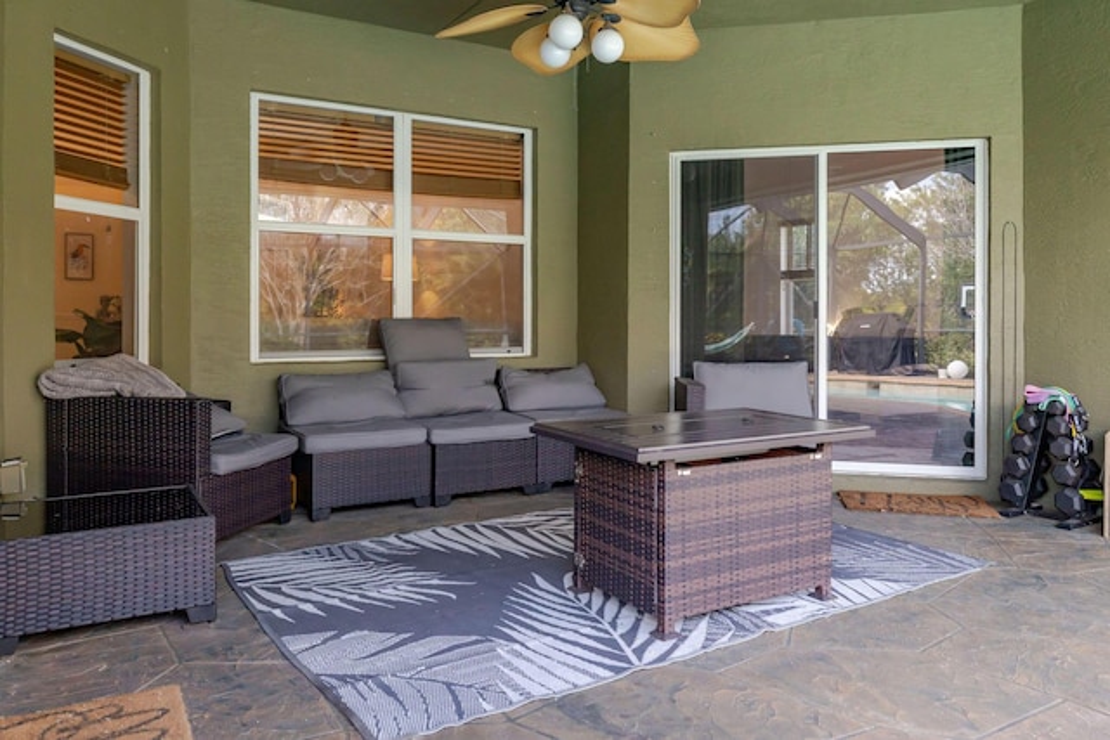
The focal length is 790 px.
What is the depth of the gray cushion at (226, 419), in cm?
427.3
